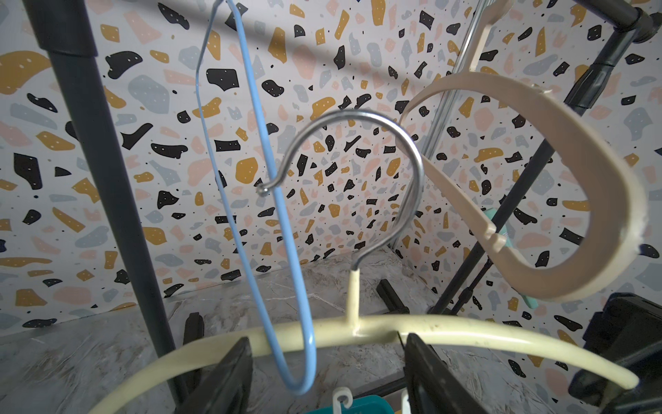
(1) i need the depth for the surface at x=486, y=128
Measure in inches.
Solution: Roughly 27.5 inches.
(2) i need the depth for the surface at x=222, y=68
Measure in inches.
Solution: Roughly 17.4 inches.
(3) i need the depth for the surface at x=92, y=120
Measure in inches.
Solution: Roughly 6.3 inches.
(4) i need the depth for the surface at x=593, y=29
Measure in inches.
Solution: Roughly 20.1 inches.
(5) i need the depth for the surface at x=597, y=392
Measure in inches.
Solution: Roughly 5.4 inches.
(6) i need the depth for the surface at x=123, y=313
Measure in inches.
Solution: Roughly 22.1 inches.
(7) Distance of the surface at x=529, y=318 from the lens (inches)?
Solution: Roughly 25.8 inches.
